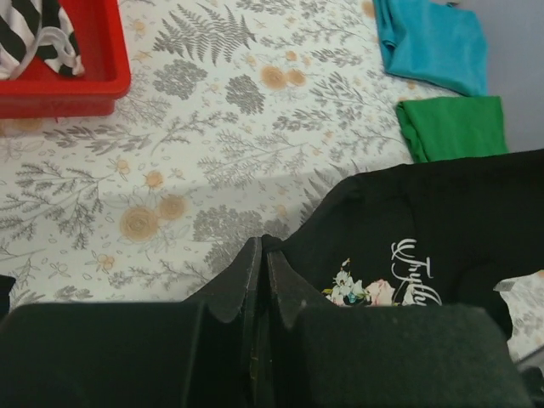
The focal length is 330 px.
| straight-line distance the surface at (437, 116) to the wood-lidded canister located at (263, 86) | not in this picture |
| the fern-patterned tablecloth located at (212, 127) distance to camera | 434 mm |
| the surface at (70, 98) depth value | 304 mm |
